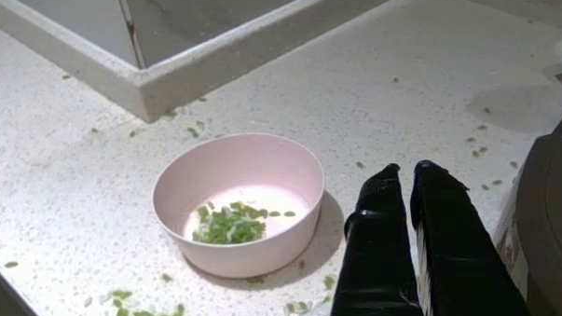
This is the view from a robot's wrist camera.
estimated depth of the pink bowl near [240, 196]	19in
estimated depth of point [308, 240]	16in
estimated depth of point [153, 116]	23in
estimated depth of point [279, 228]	17in
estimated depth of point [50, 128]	23in
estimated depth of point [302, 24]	26in
